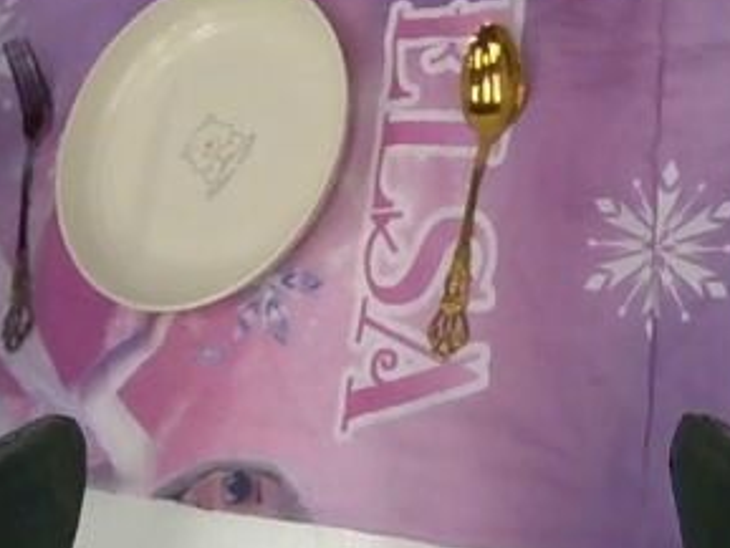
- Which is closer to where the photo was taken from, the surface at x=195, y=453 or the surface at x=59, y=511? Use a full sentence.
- Of the surface at x=195, y=453 and the surface at x=59, y=511, the camera is closer to the surface at x=59, y=511.
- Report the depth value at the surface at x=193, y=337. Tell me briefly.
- The surface at x=193, y=337 sits 55 cm from the camera.
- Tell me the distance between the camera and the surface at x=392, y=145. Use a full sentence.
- From the viewpoint of this photo, the surface at x=392, y=145 is 51 cm away.
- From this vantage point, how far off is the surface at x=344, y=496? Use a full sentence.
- Seen from the camera, the surface at x=344, y=496 lies at a depth of 48 cm.
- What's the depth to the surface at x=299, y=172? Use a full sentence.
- The surface at x=299, y=172 appears at a camera distance of 54 cm.
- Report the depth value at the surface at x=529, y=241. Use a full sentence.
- The range from the camera to the surface at x=529, y=241 is 46 cm.
